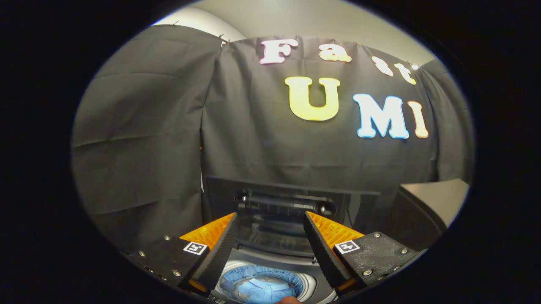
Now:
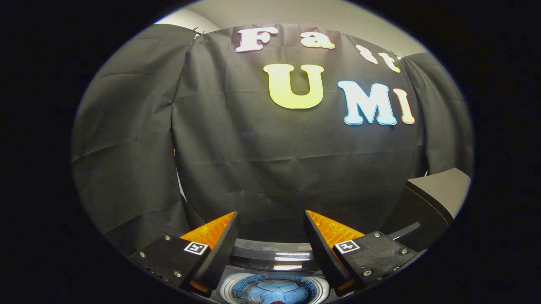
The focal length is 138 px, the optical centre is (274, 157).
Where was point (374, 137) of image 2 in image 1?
[385, 151]
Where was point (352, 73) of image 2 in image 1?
[367, 86]
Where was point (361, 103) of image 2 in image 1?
[375, 116]
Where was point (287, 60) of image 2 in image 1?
[306, 73]
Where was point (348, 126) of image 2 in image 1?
[360, 139]
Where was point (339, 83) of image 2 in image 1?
[354, 96]
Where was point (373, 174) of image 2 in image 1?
[382, 186]
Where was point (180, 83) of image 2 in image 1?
[210, 89]
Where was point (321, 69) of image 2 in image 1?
[338, 83]
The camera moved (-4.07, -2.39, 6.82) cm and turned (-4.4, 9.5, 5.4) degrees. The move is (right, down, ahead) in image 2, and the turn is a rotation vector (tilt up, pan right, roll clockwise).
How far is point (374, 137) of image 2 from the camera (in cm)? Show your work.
Same point in image 1: (385, 151)
Lens distortion: too large to triangulate
Estimated depth ≈ 61.6 cm
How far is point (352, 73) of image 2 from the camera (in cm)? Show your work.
Same point in image 1: (367, 86)
Lens distortion: too large to triangulate
Estimated depth ≈ 56.3 cm
